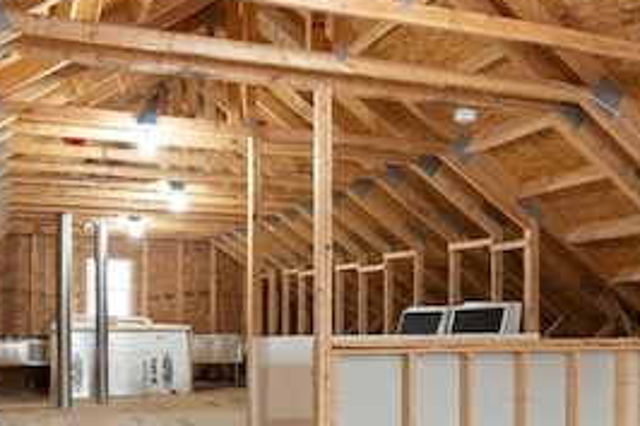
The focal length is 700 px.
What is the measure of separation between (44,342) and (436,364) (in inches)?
250

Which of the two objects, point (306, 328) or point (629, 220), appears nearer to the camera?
point (629, 220)

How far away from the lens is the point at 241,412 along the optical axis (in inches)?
284

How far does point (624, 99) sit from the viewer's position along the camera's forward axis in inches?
169

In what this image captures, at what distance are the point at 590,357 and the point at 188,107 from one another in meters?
4.10

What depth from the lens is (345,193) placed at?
698 centimetres

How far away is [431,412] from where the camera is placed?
393cm

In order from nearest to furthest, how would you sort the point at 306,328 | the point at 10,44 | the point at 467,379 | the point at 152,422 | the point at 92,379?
the point at 10,44 < the point at 467,379 < the point at 152,422 < the point at 92,379 < the point at 306,328

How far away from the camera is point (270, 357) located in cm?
440

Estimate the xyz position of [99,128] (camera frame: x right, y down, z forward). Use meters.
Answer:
(-1.41, -0.52, 4.42)

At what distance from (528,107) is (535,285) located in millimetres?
1734

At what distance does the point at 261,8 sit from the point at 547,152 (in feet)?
7.23

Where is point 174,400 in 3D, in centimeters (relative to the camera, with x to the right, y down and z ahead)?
(-178, 228, 807)

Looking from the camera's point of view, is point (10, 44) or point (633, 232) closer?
point (10, 44)

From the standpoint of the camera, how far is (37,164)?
5573mm

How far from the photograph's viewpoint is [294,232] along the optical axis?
8.78 m

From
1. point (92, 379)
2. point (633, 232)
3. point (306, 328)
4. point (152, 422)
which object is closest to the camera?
point (633, 232)

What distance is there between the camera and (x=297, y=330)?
10.1 m

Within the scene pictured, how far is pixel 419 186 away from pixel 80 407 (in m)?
4.40

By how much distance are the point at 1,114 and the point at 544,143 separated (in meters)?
3.44

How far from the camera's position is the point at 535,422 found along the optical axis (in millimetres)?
4206

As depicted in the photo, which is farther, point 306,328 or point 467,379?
point 306,328

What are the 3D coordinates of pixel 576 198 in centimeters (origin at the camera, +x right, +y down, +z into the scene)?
(177, -6, 527)
